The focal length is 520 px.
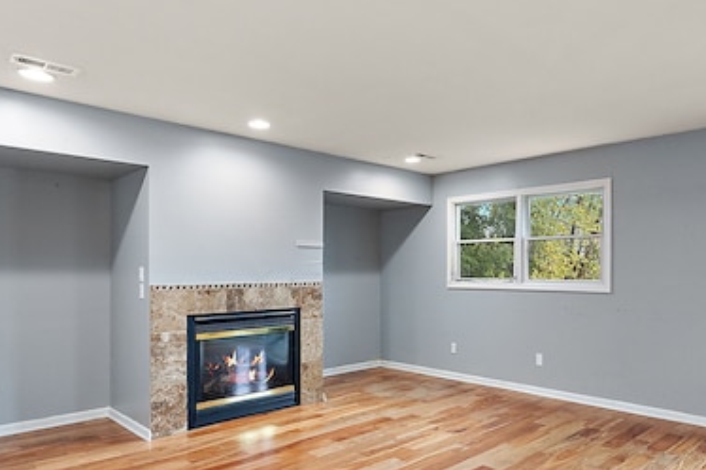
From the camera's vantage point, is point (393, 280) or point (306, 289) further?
point (393, 280)

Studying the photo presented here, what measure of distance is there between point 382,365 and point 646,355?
3522 mm

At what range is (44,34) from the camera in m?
3.03

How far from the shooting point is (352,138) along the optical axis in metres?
4.90

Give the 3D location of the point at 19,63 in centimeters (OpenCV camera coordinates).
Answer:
(-186, -97, 342)

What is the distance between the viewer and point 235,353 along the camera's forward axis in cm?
485

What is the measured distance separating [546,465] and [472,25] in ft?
9.00

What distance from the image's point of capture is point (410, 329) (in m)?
6.63

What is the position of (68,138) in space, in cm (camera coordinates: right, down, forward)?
(-195, -66, 412)

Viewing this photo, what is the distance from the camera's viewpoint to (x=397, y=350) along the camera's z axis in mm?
6811

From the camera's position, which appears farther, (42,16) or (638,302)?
(638,302)

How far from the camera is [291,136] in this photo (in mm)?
4919

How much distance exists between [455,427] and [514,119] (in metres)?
2.55

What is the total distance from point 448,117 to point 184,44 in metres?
1.97

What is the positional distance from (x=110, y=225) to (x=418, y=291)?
3.39 meters

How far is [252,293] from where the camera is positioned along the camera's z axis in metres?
4.92

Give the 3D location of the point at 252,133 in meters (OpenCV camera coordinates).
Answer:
(-0.83, -0.88, 4.86)

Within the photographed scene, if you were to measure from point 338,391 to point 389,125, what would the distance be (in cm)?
289

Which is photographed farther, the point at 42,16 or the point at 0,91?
the point at 0,91

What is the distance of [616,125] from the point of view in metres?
4.10

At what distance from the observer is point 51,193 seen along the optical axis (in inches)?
193

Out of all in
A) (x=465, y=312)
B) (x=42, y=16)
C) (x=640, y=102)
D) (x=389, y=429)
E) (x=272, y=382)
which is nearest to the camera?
(x=42, y=16)

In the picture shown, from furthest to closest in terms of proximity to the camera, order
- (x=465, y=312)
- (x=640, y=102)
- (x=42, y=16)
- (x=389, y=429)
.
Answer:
1. (x=465, y=312)
2. (x=389, y=429)
3. (x=640, y=102)
4. (x=42, y=16)
